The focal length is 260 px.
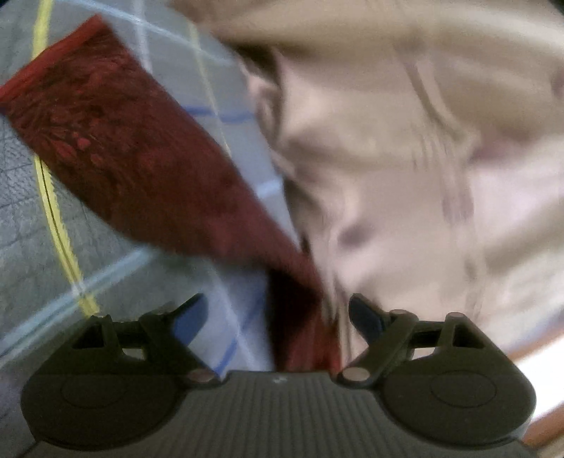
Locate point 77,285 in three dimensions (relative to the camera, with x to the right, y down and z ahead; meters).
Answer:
(-0.095, 0.022, 0.093)

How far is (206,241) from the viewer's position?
0.18m

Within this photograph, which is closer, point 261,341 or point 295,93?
point 261,341

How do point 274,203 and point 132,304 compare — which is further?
point 274,203

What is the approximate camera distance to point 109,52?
4.33 inches

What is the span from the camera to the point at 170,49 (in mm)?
194

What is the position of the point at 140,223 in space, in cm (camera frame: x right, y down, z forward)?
(-8.3, -0.8, 13.7)

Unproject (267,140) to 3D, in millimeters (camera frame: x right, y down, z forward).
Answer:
(-26, -150, 392)

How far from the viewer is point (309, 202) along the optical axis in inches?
17.97

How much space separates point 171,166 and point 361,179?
1.347ft

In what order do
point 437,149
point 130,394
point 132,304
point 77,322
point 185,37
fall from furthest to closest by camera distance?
1. point 437,149
2. point 185,37
3. point 132,304
4. point 77,322
5. point 130,394

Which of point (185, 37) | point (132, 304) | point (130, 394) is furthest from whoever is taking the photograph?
point (185, 37)

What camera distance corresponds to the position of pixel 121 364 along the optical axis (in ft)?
0.19

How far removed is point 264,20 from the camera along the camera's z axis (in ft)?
1.07

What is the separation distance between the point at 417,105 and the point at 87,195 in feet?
1.62

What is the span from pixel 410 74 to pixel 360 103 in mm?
142

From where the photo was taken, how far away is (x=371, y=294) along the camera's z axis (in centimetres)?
48.8

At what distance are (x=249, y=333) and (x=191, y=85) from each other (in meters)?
0.25

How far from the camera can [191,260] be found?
17.8 cm

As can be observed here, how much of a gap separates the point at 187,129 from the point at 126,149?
0.06 metres

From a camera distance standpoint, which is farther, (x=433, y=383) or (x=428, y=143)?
(x=428, y=143)

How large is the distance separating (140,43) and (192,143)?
0.11 meters

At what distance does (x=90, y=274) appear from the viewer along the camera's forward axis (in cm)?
10.1
